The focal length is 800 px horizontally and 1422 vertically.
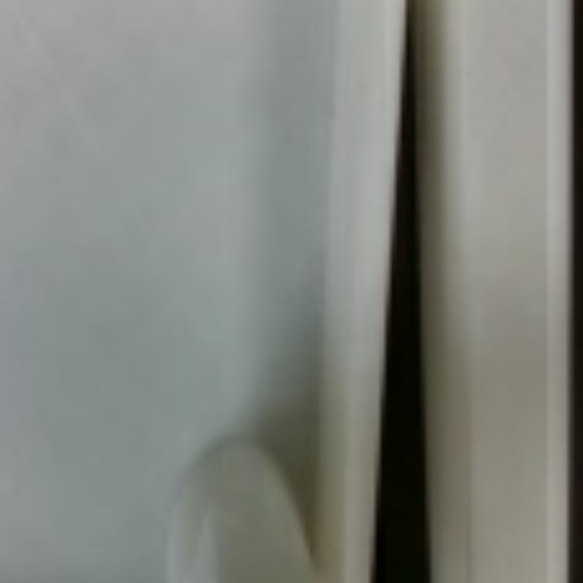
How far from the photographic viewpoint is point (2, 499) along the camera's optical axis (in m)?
0.182

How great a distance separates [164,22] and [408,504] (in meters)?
0.088

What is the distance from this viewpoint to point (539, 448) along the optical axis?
17.3 centimetres

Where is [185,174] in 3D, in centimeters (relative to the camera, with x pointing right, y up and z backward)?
(-2.4, 1.5, -17.6)

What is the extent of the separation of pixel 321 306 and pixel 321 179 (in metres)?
0.017

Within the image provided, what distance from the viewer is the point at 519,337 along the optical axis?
0.552ft

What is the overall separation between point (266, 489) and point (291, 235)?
0.108ft

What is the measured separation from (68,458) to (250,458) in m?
0.043

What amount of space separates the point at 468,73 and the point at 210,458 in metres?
0.076

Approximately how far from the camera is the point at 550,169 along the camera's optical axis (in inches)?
6.42

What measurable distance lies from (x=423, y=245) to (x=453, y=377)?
0.074 feet

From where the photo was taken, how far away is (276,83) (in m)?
0.176

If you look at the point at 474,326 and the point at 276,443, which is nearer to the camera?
the point at 474,326

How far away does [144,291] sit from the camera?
17.9 cm

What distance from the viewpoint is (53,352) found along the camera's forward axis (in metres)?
0.178

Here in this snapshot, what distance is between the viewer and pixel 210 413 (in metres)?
0.187

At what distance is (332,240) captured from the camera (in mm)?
185

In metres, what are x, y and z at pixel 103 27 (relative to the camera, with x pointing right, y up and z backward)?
(-0.040, 0.032, -0.168)

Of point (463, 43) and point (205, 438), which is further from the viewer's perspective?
point (205, 438)

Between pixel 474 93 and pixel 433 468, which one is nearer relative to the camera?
pixel 474 93

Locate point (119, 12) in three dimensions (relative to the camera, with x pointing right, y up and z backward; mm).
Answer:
(-36, 33, -168)
